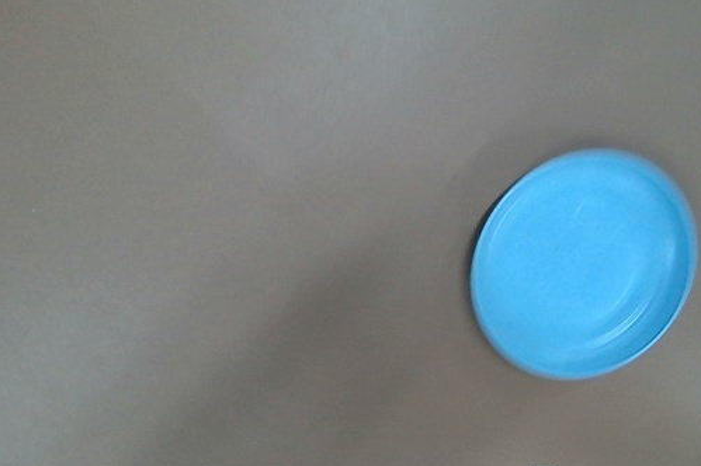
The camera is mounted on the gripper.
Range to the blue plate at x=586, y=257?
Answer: 484 mm
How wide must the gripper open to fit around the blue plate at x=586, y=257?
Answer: 202 mm
